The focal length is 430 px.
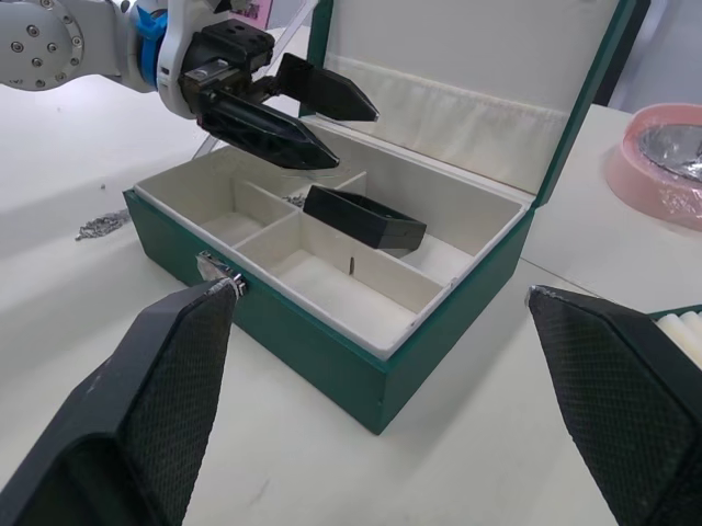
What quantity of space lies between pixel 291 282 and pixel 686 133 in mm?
451

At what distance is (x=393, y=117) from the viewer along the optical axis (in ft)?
1.149

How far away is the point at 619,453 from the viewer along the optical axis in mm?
70

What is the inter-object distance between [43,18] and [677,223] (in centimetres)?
49.8

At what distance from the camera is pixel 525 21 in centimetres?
27.4

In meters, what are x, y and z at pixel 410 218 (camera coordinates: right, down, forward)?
(0.047, -0.036, 0.334)

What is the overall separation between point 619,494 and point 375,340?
19.8 centimetres

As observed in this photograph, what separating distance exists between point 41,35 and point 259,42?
0.119 metres

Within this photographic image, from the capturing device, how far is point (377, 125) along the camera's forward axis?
36.0cm

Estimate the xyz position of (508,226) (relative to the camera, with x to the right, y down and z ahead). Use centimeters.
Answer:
(9.7, -2.3, 26.2)

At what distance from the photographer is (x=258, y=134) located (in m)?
0.224

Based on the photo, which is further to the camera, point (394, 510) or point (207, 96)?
point (207, 96)

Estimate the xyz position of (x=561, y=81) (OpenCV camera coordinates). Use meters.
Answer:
(0.135, -0.117, 0.270)

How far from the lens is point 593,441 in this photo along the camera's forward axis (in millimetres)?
76

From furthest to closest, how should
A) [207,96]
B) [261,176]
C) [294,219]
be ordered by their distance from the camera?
[261,176]
[294,219]
[207,96]

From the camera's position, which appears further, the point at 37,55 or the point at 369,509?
the point at 37,55

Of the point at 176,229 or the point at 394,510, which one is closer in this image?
the point at 394,510

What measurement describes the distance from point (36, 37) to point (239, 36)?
0.362ft

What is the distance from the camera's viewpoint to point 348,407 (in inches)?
8.97

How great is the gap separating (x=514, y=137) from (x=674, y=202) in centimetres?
19.5

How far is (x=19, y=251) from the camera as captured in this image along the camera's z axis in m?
0.326

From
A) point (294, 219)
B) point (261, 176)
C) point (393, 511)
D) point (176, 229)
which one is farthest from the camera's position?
point (261, 176)

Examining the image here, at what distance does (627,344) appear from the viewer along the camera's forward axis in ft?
0.223
